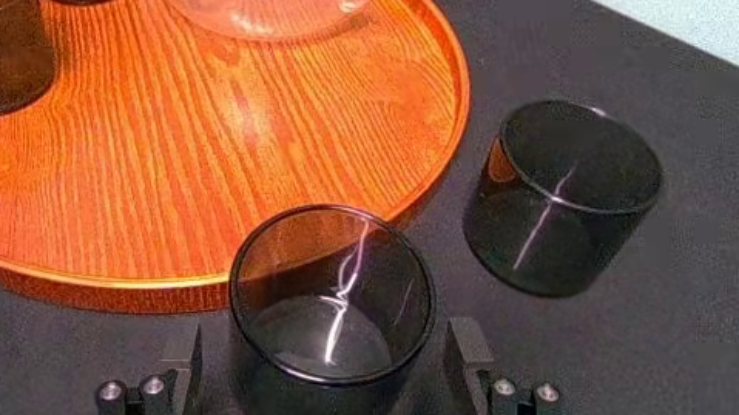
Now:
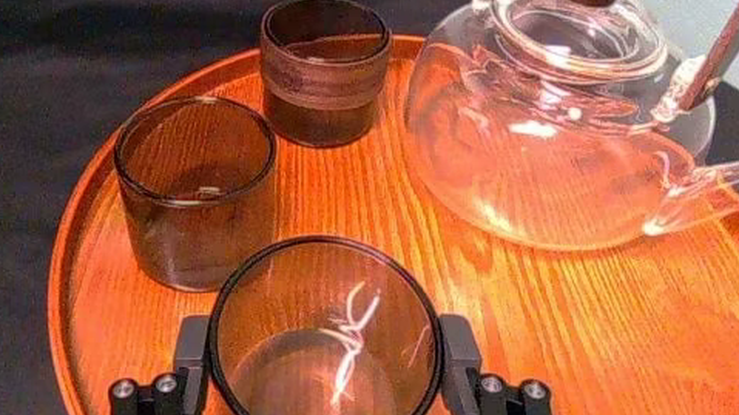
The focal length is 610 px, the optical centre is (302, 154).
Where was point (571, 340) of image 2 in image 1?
[300, 93]
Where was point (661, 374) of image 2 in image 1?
[363, 101]
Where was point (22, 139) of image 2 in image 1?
out of view
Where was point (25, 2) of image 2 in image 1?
out of view
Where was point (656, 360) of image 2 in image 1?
[360, 94]
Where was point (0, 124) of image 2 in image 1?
out of view
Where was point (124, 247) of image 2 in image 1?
out of view
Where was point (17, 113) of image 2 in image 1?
out of view
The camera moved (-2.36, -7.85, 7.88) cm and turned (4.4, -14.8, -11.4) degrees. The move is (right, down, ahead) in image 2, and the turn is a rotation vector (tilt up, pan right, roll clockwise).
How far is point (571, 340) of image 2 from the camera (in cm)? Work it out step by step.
Same point in image 1: (300, 93)
Lens distortion: small
Without the rotation = (300, 93) rotated by (-4.4, 14.8, 11.4) degrees = (468, 156)
Shift in y = 156 − 340 = -184 px
Pixels from centre = 156 − 154 = 2 px
Depth = (focal length × move down − pixels from centre × move ahead) ÷ shift = (610 × (-7.85) − 2 × 7.88) ÷ (-184) = (-4788.5 − 15.76) ÷ (-184) = -4804.26 ÷ (-184) = 26.1 cm
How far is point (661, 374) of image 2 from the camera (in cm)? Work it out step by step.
Same point in image 1: (363, 101)
Lens distortion: small
Without the rotation = (363, 101) rotated by (-4.4, 14.8, 11.4) degrees = (534, 176)
Shift in y = 176 − 374 = -198 px
Pixels from centre = 176 − 154 = 22 px
Depth = (focal length × move down − pixels from centre × move ahead) ÷ shift = (610 × (-7.85) − 22 × 7.88) ÷ (-198) = (-4788.5 − 173.36) ÷ (-198) = -4961.86 ÷ (-198) = 25.1 cm
